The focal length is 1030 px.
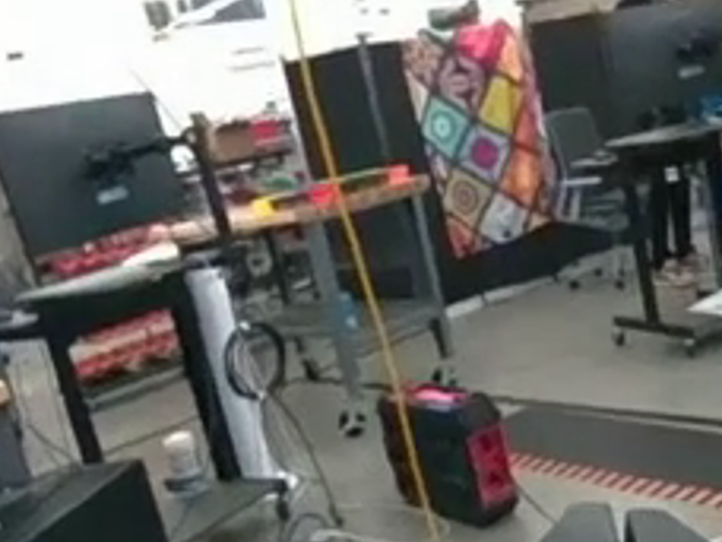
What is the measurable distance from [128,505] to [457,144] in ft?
10.899

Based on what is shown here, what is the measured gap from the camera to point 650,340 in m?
4.412

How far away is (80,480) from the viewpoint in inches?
106.03

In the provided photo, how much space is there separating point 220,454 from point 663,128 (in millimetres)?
2201

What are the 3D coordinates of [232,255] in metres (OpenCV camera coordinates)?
(-0.429, -0.047, 3.721)

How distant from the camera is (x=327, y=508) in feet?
11.319

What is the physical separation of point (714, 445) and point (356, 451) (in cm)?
139.8

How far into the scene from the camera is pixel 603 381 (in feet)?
13.250

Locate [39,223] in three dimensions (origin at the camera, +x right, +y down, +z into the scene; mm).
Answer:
(-903, -126, 3153)

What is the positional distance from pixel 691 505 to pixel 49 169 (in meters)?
2.103

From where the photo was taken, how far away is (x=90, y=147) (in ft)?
10.861

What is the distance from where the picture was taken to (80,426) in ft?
10.965

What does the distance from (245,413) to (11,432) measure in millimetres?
808

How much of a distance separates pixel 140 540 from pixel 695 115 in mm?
2817

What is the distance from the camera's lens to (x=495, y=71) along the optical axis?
217.91 inches

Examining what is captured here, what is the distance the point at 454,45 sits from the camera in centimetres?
552.6

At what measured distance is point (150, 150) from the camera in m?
3.456

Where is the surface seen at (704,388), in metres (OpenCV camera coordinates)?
(1.284, 0.434, 3.677)
